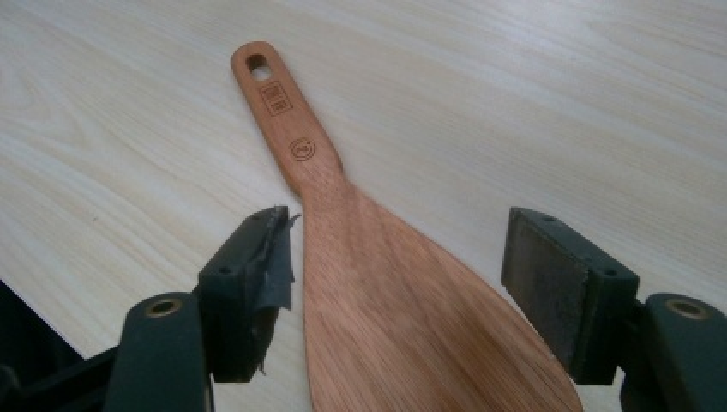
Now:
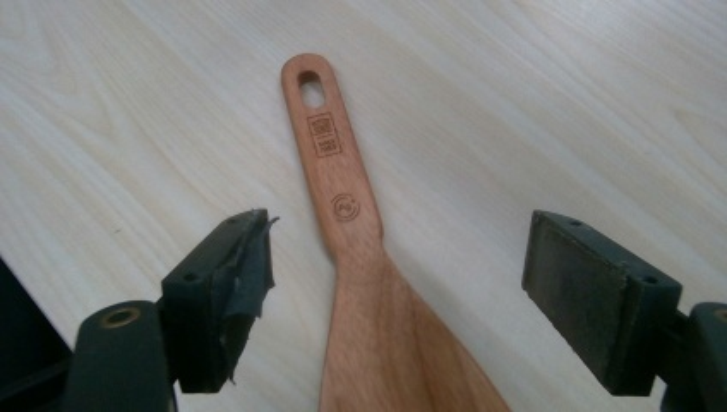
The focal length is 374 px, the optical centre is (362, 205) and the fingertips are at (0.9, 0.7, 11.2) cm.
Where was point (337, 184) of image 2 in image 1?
[292, 132]
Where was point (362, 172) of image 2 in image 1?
[314, 119]
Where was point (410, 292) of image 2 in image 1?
[376, 207]
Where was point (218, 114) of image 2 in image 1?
[179, 107]
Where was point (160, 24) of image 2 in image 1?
[121, 52]
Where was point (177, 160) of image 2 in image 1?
[145, 150]
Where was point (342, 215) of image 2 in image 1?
[300, 156]
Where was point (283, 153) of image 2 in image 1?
[242, 126]
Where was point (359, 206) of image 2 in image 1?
[314, 145]
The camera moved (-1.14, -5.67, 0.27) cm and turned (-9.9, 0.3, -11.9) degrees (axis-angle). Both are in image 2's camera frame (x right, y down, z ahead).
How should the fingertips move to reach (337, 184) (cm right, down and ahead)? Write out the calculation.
Match in image 1: (292, 132)
Lens distortion: small
Corrected for the turn = (292, 132) rotated by (9.9, -0.3, 11.9) degrees = (311, 48)
Parallax in y = 48 - 184 = -136 px
Pixels from centre = 48 - 205 = -157 px
Depth = (focal length * move down - pixels from centre * move ahead) / parallax = (374 * (-5.67) - (-157) * 0.27) / (-136) = (-2120.58 - (-42.39)) / (-136) = -2078.19 / (-136) = 15.3 cm
Right of the camera = (x - centre x) * depth / focal length = (337 - 362) * 15.3 / 374 = -1.0 cm
Down from the camera = (y - centre y) * depth / focal length = (184 - 205) * 15.3 / 374 = -0.9 cm
From the fingertips = (right, down, depth) - fingertips = (-1.0, -0.9, 15.3) - (0.9, 0.7, 11.2) = (-1.9, -1.6, 4.1) cm
Between the fingers? no
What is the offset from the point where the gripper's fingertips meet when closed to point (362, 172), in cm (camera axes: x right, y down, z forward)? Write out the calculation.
Match in image 1: (314, 119)
Lens distortion: small
Corrected for the turn = (314, 119) rotated by (9.9, -0.3, 11.9) degrees = (336, 39)
Parallax in y = 39 - 172 = -133 px
Pixels from centre = 39 - 205 = -166 px
Depth = (focal length * move down - pixels from centre * move ahead) / parallax = (374 * (-5.67) - (-166) * 0.27) / (-133) = (-2120.58 - (-44.82)) / (-133) = -2075.76 / (-133) = 15.6 cm
Right of the camera = (x - centre x) * depth / focal length = (362 - 362) * 15.6 / 374 = 0.0 cm
Down from the camera = (y - centre y) * depth / focal length = (172 - 205) * 15.6 / 374 = -1.4 cm
From the fingertips = (right, down, depth) - fingertips = (0.0, -1.4, 15.6) - (0.9, 0.7, 11.2) = (-0.9, -2.1, 4.4) cm
Between the fingers? no
